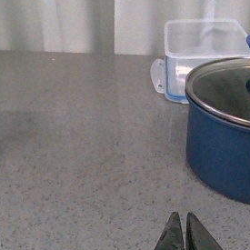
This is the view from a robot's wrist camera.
3D distance between pixel (219, 21) and pixel (26, 109) (millimetres)	386
nearest pick (pixel (26, 109), pixel (120, 161))	pixel (120, 161)
distance camera to pixel (114, 186) (millimetres)	358
